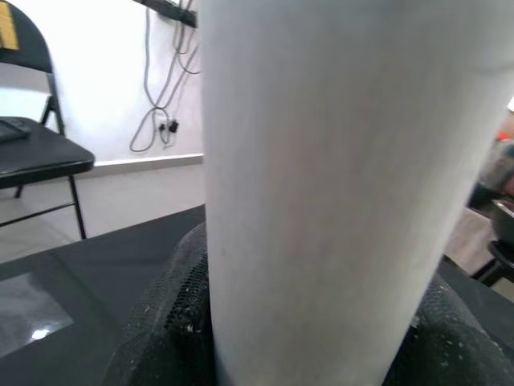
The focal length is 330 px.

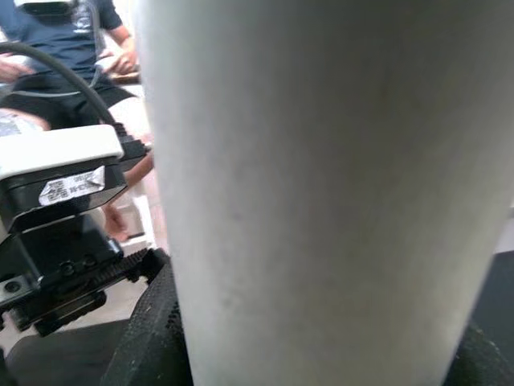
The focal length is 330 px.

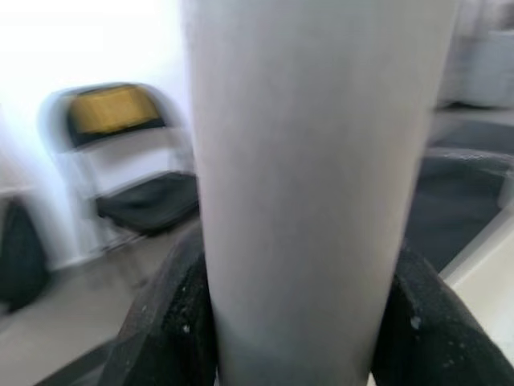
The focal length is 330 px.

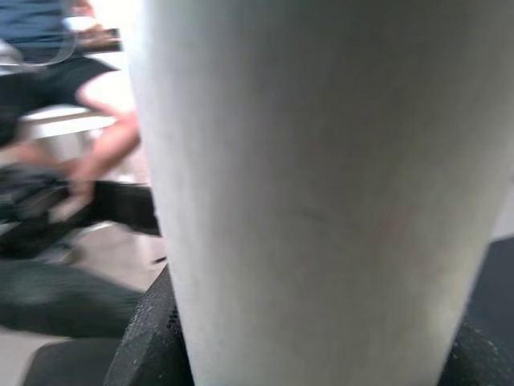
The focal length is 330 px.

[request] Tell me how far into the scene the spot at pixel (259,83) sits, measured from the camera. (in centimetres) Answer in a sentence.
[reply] The distance from the camera to the spot at pixel (259,83) is 3.9 centimetres.
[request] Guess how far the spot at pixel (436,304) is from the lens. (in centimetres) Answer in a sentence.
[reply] The distance from the camera to the spot at pixel (436,304) is 5.4 centimetres.
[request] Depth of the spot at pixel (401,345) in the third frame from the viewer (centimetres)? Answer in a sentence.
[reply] The photo places the spot at pixel (401,345) in the third frame at a depth of 6.0 centimetres.
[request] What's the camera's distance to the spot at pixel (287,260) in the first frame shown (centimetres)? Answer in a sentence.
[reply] The spot at pixel (287,260) in the first frame shown appears at a camera distance of 5.1 centimetres.
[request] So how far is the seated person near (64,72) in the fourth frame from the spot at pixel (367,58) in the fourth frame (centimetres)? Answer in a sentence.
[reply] As the crow flies, the seated person near (64,72) in the fourth frame to the spot at pixel (367,58) in the fourth frame is 107.5 centimetres.
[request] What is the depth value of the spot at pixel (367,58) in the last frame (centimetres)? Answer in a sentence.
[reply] From the look of it, the spot at pixel (367,58) in the last frame is 3.6 centimetres from the camera.
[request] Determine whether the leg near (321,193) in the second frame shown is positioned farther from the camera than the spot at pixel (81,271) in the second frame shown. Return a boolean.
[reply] False
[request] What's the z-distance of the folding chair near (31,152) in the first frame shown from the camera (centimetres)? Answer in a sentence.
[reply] Along the camera's viewing axis, the folding chair near (31,152) in the first frame shown is 89.2 centimetres out.
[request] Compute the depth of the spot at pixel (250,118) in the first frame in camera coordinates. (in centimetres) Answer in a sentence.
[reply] The depth of the spot at pixel (250,118) in the first frame is 4.5 centimetres.
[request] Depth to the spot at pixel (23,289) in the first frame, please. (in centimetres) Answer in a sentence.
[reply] The camera is separated from the spot at pixel (23,289) in the first frame by 23.5 centimetres.
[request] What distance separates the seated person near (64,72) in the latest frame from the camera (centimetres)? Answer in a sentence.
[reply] The seated person near (64,72) in the latest frame appears at a camera distance of 90.7 centimetres.
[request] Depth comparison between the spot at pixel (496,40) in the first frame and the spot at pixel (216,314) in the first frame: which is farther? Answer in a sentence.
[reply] Of the spot at pixel (496,40) in the first frame and the spot at pixel (216,314) in the first frame, the more remote from the camera is the spot at pixel (216,314) in the first frame.
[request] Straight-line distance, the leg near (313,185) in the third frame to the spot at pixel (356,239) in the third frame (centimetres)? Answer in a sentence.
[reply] The direct distance between the leg near (313,185) in the third frame and the spot at pixel (356,239) in the third frame works out to 1.1 centimetres.
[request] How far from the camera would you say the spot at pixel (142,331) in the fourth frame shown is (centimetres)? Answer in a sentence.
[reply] The spot at pixel (142,331) in the fourth frame shown sits 6.1 centimetres from the camera.
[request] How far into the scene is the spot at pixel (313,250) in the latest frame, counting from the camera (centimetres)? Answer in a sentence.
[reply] The spot at pixel (313,250) in the latest frame is at a depth of 4.7 centimetres.
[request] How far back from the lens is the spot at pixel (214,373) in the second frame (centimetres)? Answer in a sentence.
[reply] The spot at pixel (214,373) in the second frame is at a depth of 6.1 centimetres.
